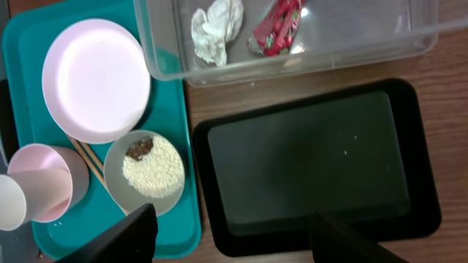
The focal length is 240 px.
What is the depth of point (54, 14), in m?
0.379
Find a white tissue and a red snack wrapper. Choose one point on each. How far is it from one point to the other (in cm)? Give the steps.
White tissue: at (216, 25), depth ≈ 28.9 cm
Red snack wrapper: at (270, 41), depth ≈ 28.0 cm
Gap across the image ≈ 6.9 cm
Depth gap = 28.9 - 28.0 = 0.9 cm
Distance = sqrt(gap across the image^2 + depth gap^2) = sqrt(6.9^2 + 0.9^2) = 7.0 cm
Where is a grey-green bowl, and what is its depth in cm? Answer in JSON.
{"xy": [127, 197], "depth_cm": 34.4}
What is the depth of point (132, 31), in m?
0.360
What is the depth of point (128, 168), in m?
0.352
